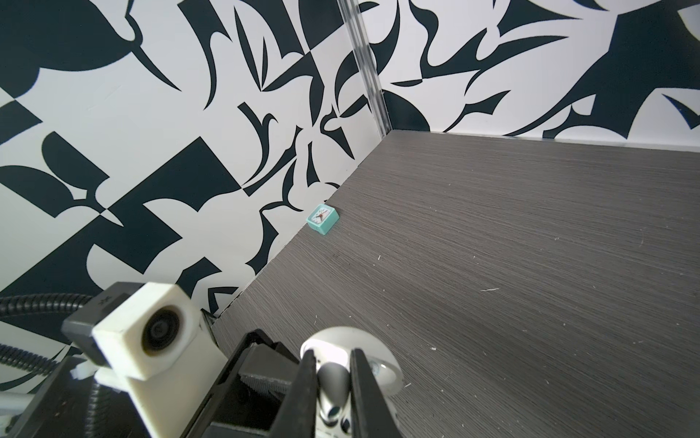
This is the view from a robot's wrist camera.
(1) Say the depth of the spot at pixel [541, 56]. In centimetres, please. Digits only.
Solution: 44.1
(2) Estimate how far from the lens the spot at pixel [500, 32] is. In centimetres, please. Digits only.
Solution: 45.9
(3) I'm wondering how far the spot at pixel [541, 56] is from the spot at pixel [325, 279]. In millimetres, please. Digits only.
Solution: 557
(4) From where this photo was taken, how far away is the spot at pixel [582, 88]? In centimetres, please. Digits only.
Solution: 43.1
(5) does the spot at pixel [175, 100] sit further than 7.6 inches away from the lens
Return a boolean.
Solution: true
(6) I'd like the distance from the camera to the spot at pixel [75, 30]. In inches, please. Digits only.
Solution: 14.4
